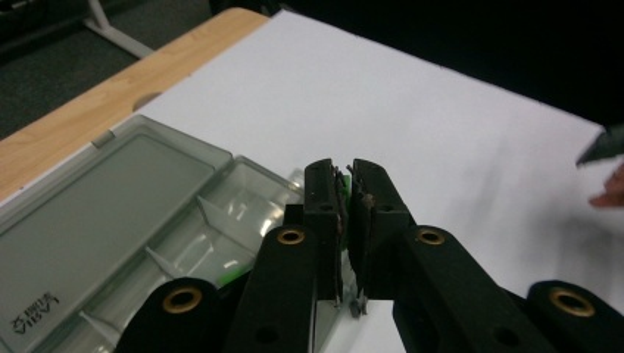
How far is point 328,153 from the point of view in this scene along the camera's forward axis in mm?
320

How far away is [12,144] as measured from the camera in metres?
0.33

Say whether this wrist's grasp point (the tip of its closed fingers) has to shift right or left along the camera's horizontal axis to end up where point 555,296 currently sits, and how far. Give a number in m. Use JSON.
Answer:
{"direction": "right", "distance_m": 0.033}

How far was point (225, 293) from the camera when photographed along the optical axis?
63mm

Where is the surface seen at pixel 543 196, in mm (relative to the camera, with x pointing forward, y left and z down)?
(303, -221, 19)

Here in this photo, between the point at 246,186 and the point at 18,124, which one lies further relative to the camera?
the point at 18,124

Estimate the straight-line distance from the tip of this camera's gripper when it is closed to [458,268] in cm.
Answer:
5.7

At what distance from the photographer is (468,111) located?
1.215 ft

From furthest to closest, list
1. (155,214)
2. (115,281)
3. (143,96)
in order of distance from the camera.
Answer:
(143,96)
(155,214)
(115,281)

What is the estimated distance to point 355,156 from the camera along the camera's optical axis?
0.32 meters

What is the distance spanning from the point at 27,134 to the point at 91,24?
161.7 cm

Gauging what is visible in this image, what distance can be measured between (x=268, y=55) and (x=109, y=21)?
5.531ft

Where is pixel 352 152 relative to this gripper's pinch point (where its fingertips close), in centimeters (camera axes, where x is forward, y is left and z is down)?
(21.1, -3.1, -3.2)

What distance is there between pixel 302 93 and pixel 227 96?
3.39 inches

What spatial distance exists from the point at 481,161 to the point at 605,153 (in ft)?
0.44

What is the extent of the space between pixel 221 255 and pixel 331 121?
7.15 inches

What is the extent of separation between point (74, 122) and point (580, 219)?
1.720ft

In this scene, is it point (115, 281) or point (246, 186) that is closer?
point (115, 281)

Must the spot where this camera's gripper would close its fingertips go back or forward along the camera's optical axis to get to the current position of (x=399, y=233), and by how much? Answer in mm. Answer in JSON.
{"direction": "back", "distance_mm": 36}

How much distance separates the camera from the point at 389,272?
0.08m

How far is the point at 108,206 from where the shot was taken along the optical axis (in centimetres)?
26.3

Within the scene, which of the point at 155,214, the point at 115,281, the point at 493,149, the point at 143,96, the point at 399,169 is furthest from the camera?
the point at 143,96

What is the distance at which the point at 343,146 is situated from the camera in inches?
12.90

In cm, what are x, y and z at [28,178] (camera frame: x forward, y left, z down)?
(30.5, 27.3, 0.2)

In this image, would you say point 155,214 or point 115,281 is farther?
point 155,214

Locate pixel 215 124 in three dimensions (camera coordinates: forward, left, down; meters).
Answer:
(0.337, 0.102, -0.056)

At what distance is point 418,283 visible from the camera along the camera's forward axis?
0.06 metres
